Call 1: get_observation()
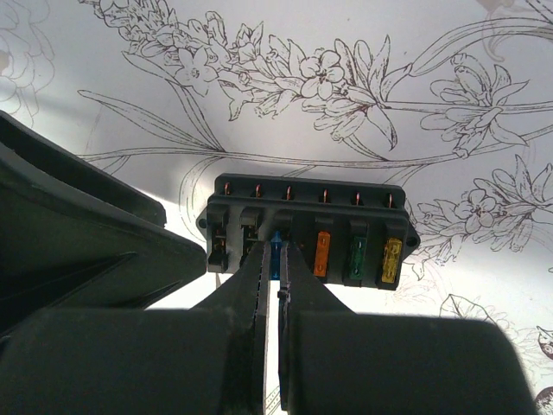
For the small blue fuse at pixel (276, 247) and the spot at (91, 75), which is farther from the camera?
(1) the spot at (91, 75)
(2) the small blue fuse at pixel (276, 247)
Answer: (1)
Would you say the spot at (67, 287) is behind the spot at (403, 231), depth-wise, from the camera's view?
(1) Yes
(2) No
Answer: (2)
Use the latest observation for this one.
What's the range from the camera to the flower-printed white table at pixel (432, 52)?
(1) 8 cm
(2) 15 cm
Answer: (2)
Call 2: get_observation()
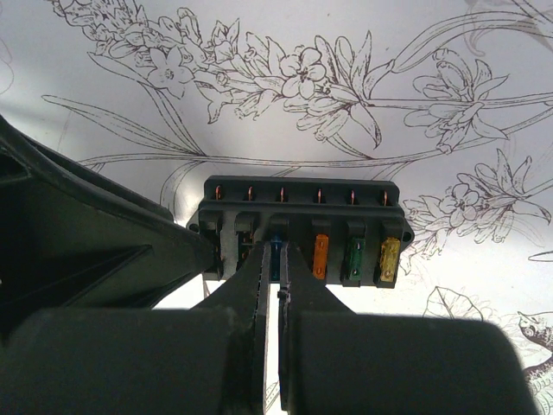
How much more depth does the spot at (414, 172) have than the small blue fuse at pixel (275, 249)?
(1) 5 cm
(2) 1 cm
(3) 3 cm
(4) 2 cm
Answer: (3)
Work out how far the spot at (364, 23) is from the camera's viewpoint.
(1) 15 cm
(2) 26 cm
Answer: (1)
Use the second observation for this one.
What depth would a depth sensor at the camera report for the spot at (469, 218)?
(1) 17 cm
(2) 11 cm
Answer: (1)
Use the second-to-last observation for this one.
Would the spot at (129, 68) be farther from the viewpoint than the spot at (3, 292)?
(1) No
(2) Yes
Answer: (2)
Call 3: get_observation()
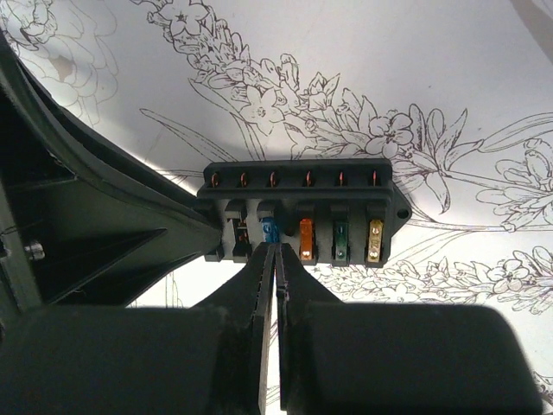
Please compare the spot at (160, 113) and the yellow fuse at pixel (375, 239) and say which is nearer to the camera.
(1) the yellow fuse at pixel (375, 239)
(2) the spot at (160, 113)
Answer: (1)
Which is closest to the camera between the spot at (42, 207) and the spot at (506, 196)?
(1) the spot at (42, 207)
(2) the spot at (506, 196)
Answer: (1)
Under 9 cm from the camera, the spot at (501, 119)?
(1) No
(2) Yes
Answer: (1)
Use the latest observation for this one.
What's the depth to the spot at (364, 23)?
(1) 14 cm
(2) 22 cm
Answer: (1)
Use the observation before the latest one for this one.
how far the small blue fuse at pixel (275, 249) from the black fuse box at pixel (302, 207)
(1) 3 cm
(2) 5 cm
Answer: (1)
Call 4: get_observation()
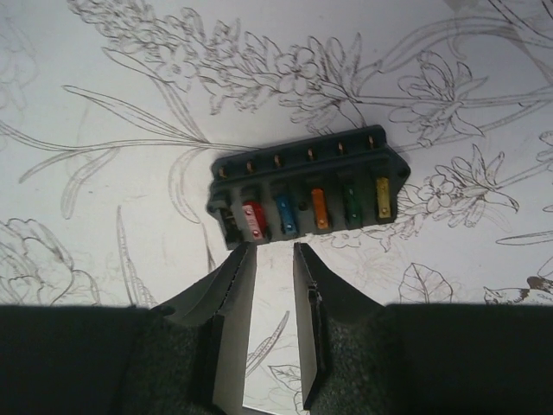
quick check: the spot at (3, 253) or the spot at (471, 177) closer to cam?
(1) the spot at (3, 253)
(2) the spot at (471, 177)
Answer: (2)
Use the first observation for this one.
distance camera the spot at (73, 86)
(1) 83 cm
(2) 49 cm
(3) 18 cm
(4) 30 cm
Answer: (3)
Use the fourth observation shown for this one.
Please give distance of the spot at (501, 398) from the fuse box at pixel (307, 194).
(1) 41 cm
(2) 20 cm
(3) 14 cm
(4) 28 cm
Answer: (3)
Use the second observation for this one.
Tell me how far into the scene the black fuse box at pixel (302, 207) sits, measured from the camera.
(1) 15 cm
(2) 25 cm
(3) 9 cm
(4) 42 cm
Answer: (1)
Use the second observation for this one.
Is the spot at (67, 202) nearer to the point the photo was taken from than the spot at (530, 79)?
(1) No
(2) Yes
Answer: (2)
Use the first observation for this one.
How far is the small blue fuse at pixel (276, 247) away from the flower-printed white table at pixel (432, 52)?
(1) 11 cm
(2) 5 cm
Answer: (1)
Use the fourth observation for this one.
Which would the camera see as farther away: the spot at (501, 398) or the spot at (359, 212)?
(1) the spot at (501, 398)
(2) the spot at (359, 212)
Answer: (2)
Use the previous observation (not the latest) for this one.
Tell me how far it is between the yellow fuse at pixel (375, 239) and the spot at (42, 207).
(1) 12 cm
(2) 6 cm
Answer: (1)
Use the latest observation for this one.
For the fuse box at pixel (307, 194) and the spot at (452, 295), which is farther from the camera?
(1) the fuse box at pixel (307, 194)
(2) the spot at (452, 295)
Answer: (2)
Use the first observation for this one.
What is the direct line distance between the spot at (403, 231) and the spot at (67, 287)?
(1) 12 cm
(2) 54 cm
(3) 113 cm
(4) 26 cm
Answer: (1)
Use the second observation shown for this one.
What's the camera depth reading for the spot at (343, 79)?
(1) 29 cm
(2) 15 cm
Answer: (2)
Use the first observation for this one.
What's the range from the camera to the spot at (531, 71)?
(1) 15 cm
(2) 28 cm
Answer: (1)
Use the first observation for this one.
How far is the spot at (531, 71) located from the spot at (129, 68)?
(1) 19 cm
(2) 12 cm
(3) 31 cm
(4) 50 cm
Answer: (1)
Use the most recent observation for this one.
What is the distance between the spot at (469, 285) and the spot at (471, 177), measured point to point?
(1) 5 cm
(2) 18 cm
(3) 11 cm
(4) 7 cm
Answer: (4)
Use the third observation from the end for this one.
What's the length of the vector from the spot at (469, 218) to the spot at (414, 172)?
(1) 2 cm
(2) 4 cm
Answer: (2)
